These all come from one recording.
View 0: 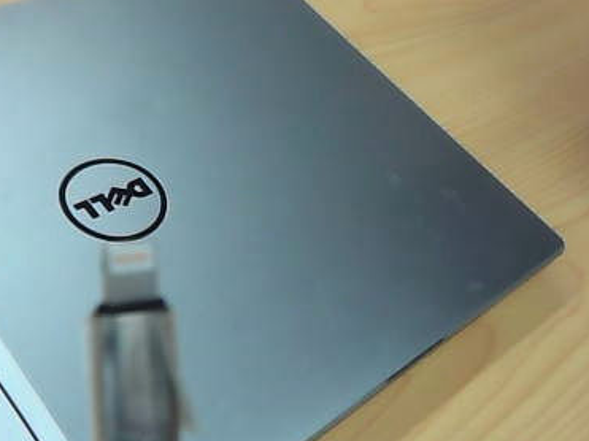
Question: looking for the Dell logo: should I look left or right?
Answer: Left

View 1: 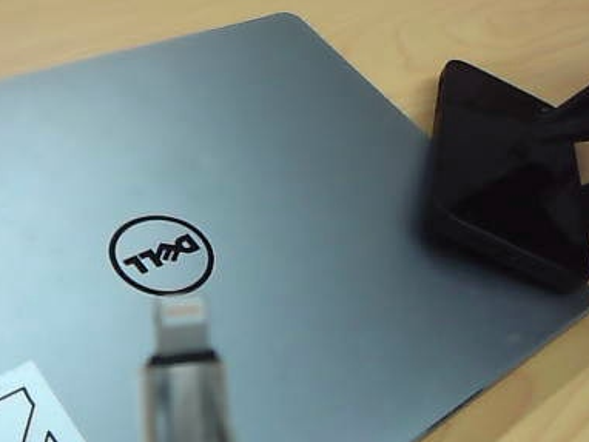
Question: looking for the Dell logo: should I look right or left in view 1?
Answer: Left

